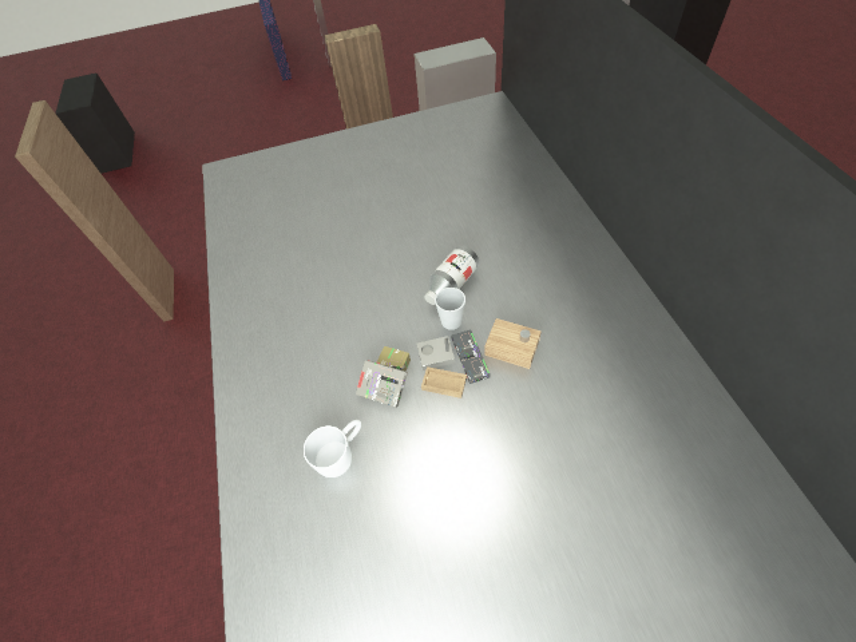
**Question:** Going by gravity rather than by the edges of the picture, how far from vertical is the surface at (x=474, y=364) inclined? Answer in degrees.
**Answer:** roughly 90 degrees

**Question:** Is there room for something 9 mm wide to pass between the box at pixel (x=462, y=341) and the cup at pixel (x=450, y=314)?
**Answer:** yep

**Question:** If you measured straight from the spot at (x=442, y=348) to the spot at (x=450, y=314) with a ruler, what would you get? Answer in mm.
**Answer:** roughly 73 mm

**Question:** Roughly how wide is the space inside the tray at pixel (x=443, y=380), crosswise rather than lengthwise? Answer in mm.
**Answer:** roughly 36 mm

